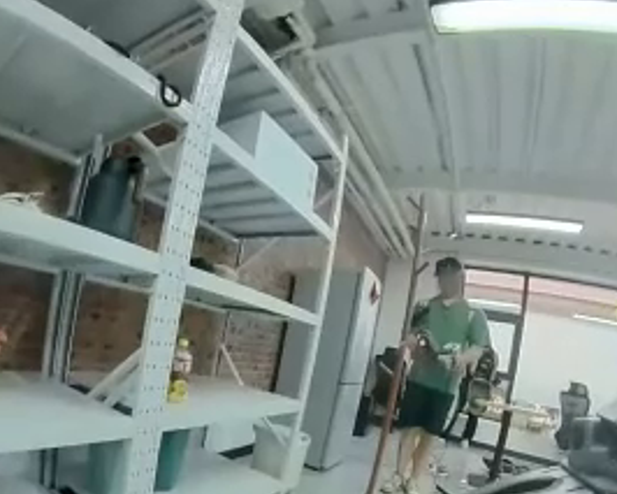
- Camera-to-spot at (267, 121) range? Measure in cm.
- approx. 142 centimetres
- Camera-to-spot at (149, 474) range? Measure in cm.
- approx. 74 centimetres
- Camera-to-spot at (339, 316) range? Measure in cm.
- approx. 253 centimetres
- Camera-to-spot at (499, 151) range? Measure in cm.
- approx. 335 centimetres
